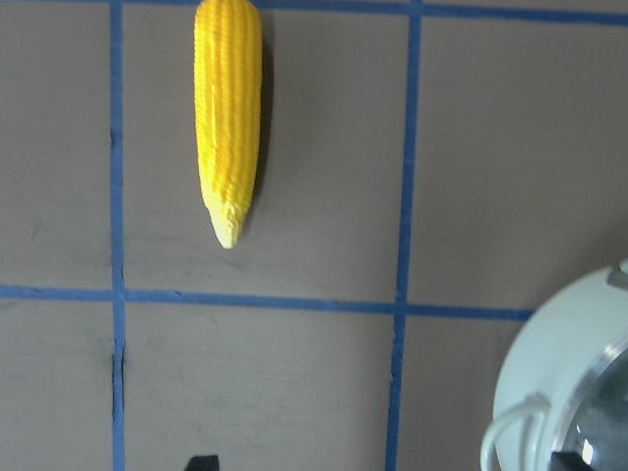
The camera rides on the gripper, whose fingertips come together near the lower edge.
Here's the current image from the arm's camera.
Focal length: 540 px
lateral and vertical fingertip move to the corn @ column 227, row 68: 9.6 cm left and 18.6 cm up.
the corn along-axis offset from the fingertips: 26.7 cm.
